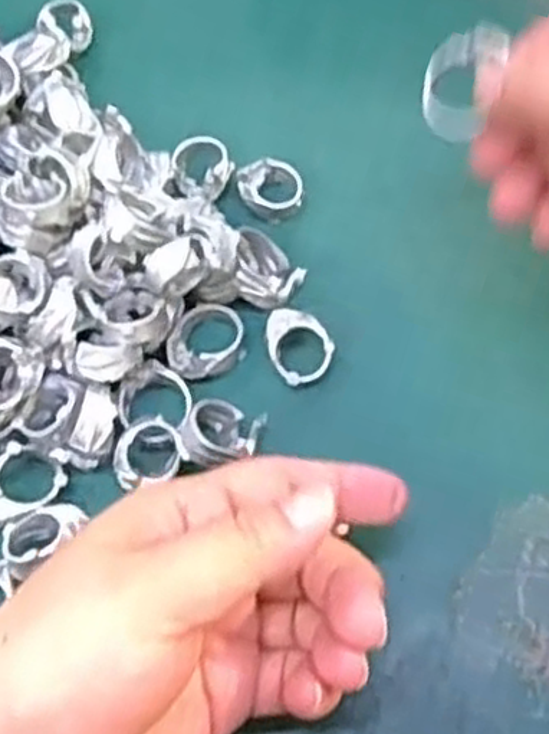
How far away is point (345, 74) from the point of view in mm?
410

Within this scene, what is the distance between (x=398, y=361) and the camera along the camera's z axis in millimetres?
359

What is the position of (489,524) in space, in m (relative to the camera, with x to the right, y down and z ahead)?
(0.074, 0.053, 0.332)

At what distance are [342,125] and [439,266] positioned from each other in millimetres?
80

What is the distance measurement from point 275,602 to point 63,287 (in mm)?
136

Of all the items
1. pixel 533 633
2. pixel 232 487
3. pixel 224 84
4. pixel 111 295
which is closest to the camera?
pixel 232 487

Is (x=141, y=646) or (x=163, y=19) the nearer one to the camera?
(x=141, y=646)

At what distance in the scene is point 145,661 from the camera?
0.238 meters

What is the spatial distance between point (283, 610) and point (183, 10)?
28.8cm

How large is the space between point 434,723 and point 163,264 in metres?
0.174

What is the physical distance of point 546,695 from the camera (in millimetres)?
310

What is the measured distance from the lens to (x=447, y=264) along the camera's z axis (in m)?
0.373

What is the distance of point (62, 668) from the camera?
9.20 inches

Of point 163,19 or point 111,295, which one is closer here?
point 111,295

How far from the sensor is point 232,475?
11.35 inches

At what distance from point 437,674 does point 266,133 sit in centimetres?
22.4

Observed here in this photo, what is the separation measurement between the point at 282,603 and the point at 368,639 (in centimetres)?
3.6

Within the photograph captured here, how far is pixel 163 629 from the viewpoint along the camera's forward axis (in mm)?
239

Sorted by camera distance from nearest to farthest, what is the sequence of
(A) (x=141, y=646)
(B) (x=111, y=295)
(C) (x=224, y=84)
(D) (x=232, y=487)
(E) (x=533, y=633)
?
(A) (x=141, y=646)
(D) (x=232, y=487)
(E) (x=533, y=633)
(B) (x=111, y=295)
(C) (x=224, y=84)

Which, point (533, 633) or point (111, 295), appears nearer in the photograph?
point (533, 633)

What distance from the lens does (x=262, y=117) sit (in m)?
0.406

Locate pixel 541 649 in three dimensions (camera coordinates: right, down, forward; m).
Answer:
(0.086, 0.090, 0.315)

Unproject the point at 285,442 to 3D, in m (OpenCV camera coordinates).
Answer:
(0.004, 0.026, 0.346)
